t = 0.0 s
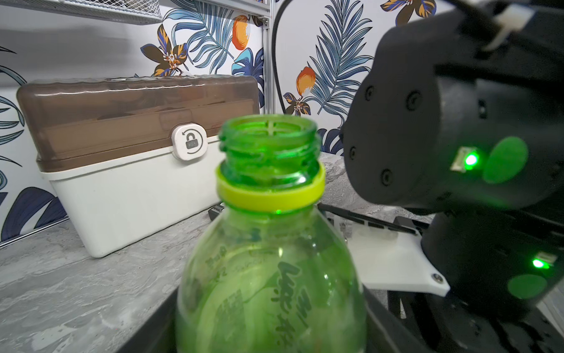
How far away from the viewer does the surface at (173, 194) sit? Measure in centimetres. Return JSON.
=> {"answer_cm": 32.5}
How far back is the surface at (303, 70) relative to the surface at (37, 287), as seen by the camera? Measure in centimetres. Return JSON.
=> {"answer_cm": 46.7}
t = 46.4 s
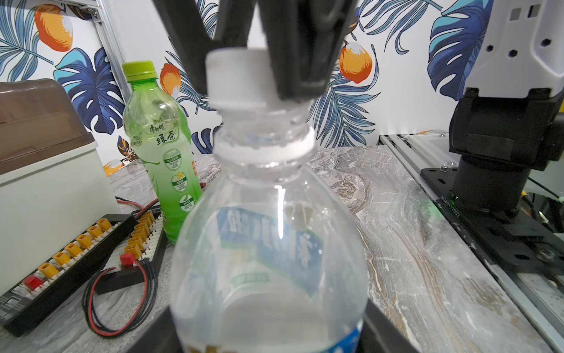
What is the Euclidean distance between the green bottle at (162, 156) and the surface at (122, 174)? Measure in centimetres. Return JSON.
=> {"answer_cm": 40.5}
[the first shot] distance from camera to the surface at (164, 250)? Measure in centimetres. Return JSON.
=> {"answer_cm": 30.3}
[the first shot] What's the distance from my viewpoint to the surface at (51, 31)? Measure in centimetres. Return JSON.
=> {"answer_cm": 32.7}
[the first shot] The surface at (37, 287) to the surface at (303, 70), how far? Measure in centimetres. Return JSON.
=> {"answer_cm": 75.4}
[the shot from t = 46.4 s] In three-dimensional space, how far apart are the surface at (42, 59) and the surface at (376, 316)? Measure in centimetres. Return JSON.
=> {"answer_cm": 73.6}
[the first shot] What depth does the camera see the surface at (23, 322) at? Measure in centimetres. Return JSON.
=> {"answer_cm": 21.1}
